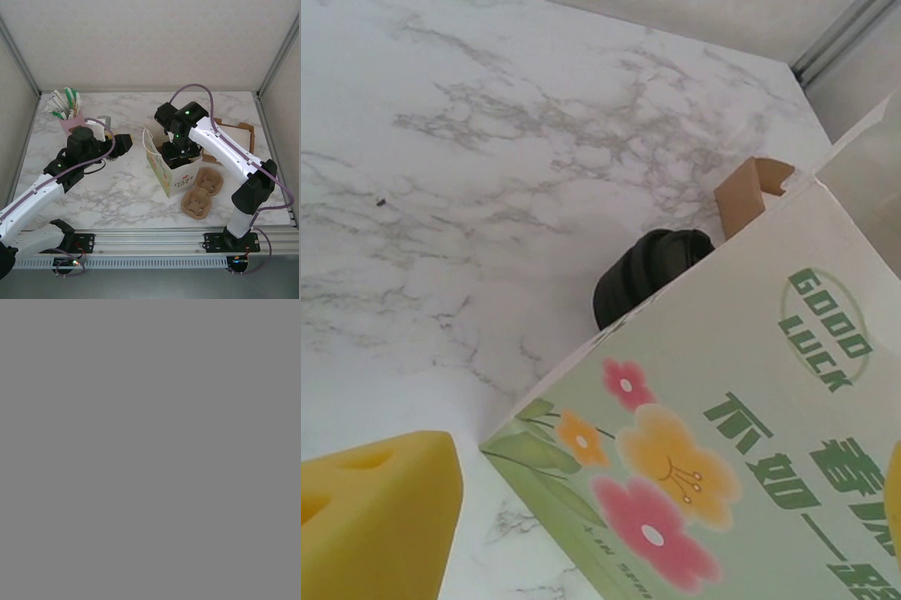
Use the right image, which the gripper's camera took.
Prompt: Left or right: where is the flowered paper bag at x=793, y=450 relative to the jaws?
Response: Right.

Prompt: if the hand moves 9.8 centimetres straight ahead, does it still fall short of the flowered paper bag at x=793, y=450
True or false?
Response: False.

